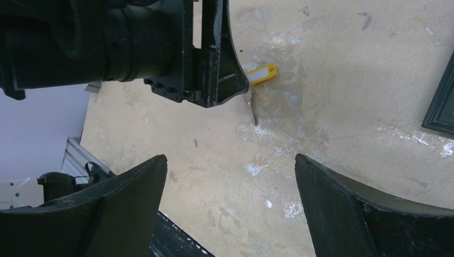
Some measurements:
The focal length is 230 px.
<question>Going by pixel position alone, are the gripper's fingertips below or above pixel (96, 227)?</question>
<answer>Above.</answer>
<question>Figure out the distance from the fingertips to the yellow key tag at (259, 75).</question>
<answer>18.9 cm.</answer>
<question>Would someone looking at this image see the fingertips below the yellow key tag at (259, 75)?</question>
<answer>Yes.</answer>
